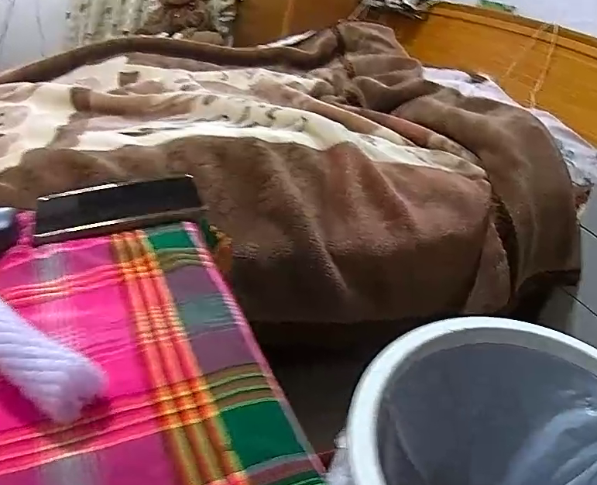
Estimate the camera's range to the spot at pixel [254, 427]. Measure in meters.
0.221
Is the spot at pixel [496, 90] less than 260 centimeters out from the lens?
Yes
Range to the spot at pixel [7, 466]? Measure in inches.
7.2
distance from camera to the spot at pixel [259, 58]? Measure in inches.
60.0
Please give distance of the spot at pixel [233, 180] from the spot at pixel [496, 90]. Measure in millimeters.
1036
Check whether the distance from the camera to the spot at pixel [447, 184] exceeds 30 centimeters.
Yes
